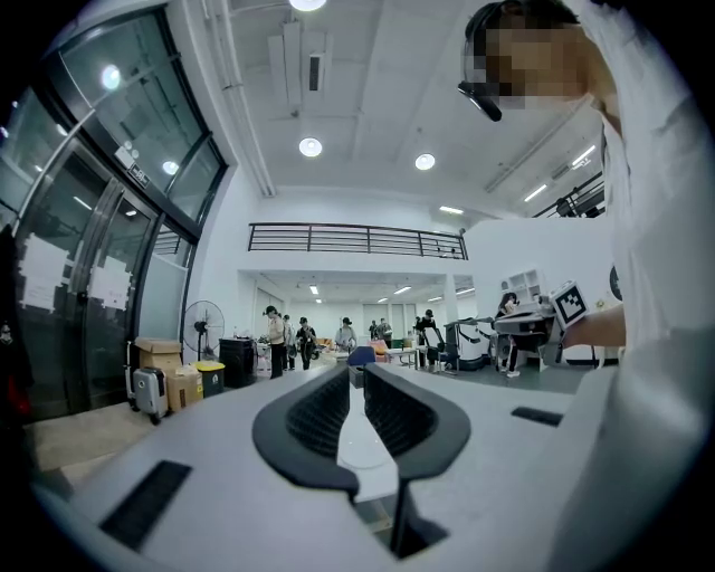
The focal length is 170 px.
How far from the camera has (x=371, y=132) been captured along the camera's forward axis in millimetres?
3676

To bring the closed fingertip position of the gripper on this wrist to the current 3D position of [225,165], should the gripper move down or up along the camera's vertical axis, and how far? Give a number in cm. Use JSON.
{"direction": "up", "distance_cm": 267.6}

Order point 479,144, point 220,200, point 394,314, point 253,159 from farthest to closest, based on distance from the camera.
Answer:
1. point 394,314
2. point 479,144
3. point 253,159
4. point 220,200

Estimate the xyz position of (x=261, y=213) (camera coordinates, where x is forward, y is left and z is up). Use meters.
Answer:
(4.051, 2.510, 1.871)

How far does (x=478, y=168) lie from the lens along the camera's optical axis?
4437 mm

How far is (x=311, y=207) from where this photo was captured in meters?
4.320

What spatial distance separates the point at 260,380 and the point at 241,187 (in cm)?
424.5

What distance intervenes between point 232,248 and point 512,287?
6.193 metres

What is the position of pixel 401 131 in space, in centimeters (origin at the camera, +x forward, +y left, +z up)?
(359.9, -128.4, 415.5)

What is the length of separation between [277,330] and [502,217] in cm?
877.2

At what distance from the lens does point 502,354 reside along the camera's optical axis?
7.694ft

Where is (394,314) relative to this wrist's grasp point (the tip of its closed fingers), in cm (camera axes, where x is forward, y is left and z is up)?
(753.1, -186.2, -142.3)

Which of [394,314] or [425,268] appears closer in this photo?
[425,268]

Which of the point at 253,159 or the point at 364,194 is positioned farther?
the point at 364,194

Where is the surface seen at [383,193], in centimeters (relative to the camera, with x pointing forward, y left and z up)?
(465.2, -86.7, 266.2)

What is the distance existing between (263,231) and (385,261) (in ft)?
10.541

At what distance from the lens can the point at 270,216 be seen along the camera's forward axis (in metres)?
4.072

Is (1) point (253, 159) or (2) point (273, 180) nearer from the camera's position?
(1) point (253, 159)

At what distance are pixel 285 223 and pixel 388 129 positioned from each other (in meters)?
3.776

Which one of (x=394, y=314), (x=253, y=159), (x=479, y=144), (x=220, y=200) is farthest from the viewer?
(x=394, y=314)

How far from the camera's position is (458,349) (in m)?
3.089

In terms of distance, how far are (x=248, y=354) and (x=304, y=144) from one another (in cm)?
451.7

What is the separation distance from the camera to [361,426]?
0.534 metres

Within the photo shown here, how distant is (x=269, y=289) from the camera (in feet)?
18.379

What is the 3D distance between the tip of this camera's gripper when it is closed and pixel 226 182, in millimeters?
4319

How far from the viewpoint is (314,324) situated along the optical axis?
23.972ft

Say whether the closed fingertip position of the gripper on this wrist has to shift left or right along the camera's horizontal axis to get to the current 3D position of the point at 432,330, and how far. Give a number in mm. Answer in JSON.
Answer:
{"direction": "right", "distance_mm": 1656}
